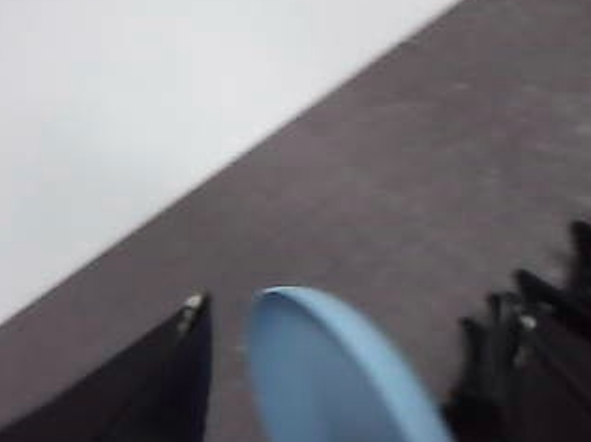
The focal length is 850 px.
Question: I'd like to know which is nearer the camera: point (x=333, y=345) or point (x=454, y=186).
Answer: point (x=333, y=345)

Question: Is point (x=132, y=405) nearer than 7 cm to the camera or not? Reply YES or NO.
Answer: NO

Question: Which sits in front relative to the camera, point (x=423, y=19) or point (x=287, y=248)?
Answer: point (x=287, y=248)

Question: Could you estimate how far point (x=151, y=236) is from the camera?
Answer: 85 cm

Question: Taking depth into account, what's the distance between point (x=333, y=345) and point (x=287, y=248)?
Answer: 28 cm

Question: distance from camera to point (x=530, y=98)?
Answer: 75 cm

